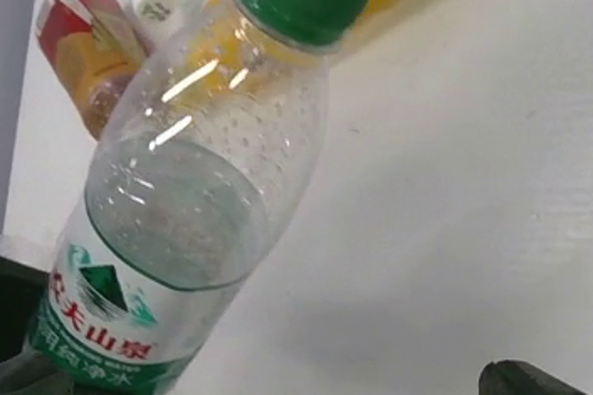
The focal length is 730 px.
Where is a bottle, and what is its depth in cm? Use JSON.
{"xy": [207, 152], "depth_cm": 21.3}
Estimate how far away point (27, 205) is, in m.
0.735
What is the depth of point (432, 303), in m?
0.357
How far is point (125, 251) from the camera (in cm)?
22.3
